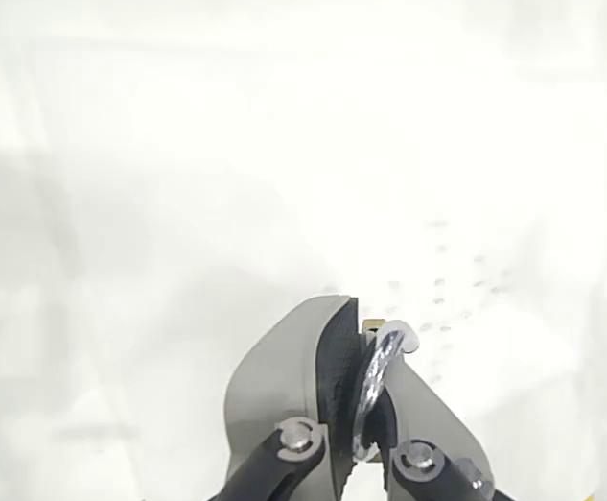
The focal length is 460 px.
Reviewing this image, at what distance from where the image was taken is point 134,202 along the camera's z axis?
0.564ft

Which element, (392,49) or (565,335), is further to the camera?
(565,335)

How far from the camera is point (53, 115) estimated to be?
160 millimetres

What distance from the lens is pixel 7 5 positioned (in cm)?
15.2

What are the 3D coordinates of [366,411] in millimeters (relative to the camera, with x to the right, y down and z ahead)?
(13, 34, 95)

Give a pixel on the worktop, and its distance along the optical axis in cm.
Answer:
(63, 29), 15.9 cm

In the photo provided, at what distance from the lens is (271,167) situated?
0.192m

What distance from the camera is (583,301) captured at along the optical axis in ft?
1.015

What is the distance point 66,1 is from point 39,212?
0.207 feet

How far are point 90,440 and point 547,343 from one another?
27.9cm

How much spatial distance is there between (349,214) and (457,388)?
130mm

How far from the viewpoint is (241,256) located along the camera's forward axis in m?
0.190

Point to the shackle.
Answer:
(374, 387)

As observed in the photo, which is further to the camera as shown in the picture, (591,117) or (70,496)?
(591,117)

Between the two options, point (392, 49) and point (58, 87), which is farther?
point (392, 49)

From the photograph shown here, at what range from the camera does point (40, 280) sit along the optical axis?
0.530 ft

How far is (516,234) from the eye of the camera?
0.858 ft

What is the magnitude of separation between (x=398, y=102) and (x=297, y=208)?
68 millimetres

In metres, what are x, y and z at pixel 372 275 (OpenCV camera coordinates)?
(0.033, 0.012, 0.219)
